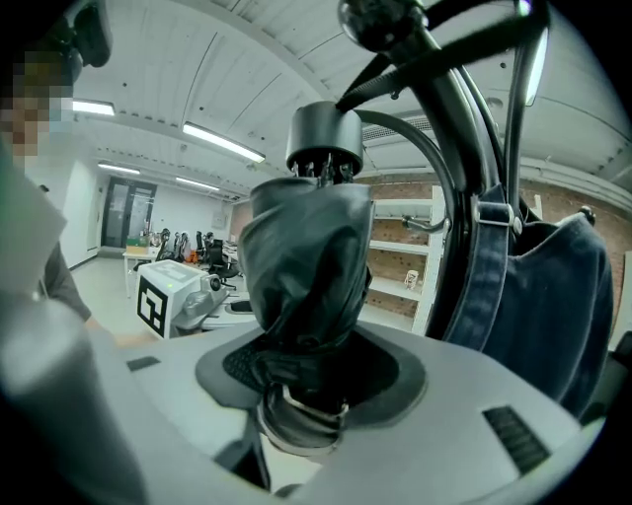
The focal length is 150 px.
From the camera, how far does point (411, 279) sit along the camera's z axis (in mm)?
1192

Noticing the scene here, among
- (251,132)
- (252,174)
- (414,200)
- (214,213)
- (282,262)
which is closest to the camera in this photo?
(282,262)

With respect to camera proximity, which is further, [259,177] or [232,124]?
[259,177]

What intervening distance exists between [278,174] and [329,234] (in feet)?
11.643

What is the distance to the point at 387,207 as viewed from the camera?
1544 mm

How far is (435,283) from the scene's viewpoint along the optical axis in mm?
1021

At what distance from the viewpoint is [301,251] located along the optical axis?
66 mm

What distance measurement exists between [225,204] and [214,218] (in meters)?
0.648

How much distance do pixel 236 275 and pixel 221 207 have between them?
109.31 inches

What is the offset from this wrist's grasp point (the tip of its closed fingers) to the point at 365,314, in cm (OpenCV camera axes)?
(66.4, 79.3, 167.3)

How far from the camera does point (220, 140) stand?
147.1 cm

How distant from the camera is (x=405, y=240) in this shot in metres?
1.754

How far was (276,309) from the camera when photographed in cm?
6.9

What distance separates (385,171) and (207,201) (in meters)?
5.211

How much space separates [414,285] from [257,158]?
253.3 centimetres

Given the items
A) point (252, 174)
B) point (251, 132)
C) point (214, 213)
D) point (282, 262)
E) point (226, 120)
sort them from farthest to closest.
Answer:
point (214, 213)
point (252, 174)
point (251, 132)
point (226, 120)
point (282, 262)

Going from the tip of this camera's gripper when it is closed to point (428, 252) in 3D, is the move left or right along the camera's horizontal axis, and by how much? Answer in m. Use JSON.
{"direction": "right", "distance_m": 0.962}

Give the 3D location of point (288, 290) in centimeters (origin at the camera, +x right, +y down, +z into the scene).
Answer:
(-1.2, 1.9, 6.6)

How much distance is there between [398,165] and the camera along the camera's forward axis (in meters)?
1.718

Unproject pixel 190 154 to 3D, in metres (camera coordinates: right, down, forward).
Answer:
(-2.677, -2.030, 2.309)

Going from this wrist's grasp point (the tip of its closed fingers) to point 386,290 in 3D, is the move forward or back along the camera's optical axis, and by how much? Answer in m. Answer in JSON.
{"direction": "forward", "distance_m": 1.175}

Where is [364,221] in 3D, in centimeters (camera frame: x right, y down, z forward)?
(2.5, -1.4, 7.3)

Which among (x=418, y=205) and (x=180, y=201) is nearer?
(x=418, y=205)

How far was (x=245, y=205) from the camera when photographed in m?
4.418

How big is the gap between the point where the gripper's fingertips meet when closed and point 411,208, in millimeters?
1639

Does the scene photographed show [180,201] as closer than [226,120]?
No

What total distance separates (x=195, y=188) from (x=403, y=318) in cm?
614.6
